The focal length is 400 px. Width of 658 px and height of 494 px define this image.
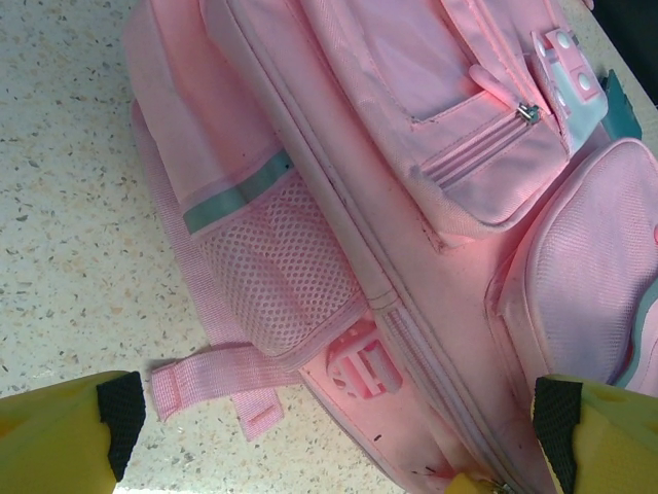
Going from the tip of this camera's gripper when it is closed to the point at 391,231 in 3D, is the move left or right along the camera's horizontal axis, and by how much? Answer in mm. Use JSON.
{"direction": "right", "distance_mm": 22}

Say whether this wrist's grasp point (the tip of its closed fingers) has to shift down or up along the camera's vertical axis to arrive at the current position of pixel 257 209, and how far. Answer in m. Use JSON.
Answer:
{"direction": "up", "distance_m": 0.048}

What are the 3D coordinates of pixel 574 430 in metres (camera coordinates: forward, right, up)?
(0.078, 0.048, -0.036)

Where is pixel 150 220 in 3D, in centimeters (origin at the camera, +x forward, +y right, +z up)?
(21.2, -9.5, 1.4)

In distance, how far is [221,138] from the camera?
0.510 feet

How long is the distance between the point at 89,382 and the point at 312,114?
10.9cm

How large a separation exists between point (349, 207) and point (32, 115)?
6.20 inches

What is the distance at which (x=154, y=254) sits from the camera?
0.212 metres

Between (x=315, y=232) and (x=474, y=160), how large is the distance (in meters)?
0.080

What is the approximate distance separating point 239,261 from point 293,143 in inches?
1.88

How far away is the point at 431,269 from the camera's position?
0.508 ft

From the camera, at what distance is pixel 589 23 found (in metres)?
0.488

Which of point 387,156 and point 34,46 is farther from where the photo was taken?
point 34,46

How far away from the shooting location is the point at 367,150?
15.2 cm

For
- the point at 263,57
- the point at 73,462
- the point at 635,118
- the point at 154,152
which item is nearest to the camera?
the point at 73,462

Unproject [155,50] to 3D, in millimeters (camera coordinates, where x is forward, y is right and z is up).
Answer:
(157, -69, 77)

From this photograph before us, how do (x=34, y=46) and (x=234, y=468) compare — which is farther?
(x=234, y=468)

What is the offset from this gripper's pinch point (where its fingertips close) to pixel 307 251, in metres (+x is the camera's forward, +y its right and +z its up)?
(0.058, -0.009, 0.032)

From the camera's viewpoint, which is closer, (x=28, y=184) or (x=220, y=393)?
(x=28, y=184)

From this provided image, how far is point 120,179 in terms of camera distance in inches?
8.04

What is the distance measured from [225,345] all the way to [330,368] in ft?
0.299

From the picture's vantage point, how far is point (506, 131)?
0.192 meters

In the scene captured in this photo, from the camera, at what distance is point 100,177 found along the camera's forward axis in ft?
0.653

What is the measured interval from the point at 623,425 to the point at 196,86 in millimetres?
165

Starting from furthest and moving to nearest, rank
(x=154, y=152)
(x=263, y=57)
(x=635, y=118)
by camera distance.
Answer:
(x=635, y=118) → (x=154, y=152) → (x=263, y=57)

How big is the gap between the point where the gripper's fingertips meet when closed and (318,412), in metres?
0.186

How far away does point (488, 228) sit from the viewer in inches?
6.24
